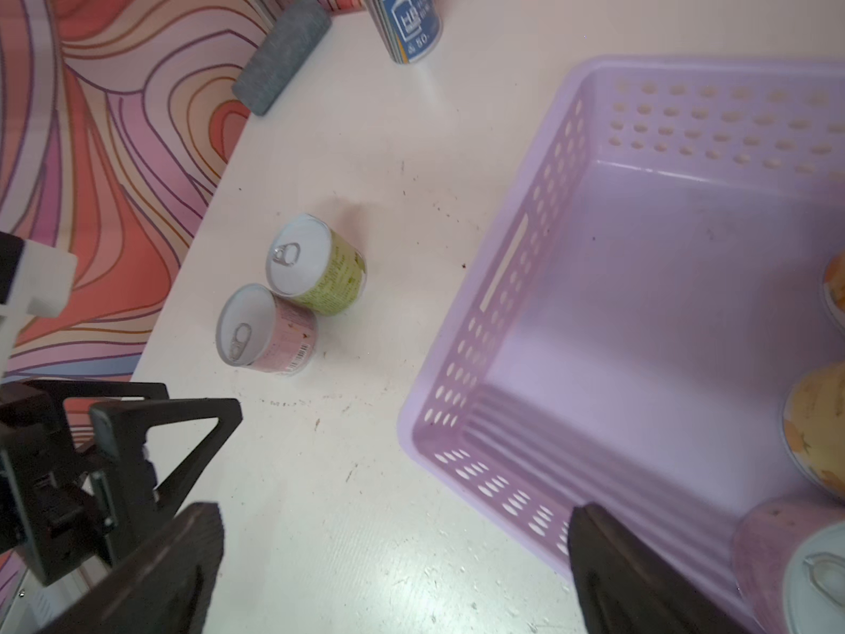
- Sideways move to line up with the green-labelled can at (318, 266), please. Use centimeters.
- My estimate is 7.5 centimeters to the left.
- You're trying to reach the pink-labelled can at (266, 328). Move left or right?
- My answer: left.
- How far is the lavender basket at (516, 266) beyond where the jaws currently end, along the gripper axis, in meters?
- About 0.178 meters, forward only.
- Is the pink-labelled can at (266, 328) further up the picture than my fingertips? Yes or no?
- Yes.
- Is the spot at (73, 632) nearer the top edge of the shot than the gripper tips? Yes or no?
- No.
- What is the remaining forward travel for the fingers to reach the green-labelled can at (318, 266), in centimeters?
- Roughly 23.9 centimeters ahead of the tips.
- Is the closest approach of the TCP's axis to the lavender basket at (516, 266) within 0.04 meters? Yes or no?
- No.
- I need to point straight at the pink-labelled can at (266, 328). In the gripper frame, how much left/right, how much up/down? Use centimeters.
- Move 12.4 centimeters to the left and 6.4 centimeters down.
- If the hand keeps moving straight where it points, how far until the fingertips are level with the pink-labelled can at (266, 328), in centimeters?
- That'd be 22.5 centimeters.
